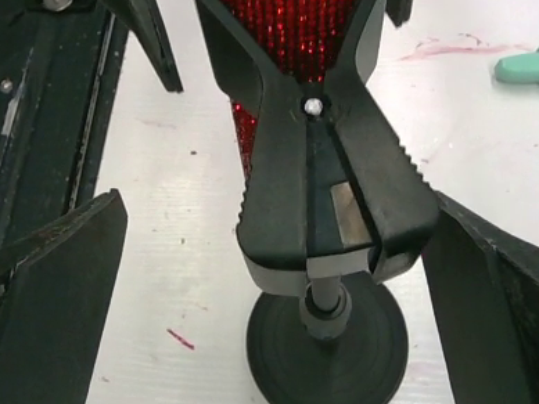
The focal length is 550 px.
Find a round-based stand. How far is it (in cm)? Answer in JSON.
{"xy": [330, 386], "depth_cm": 35.2}
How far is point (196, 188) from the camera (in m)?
0.435
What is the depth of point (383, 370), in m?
0.355
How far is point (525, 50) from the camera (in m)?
0.473
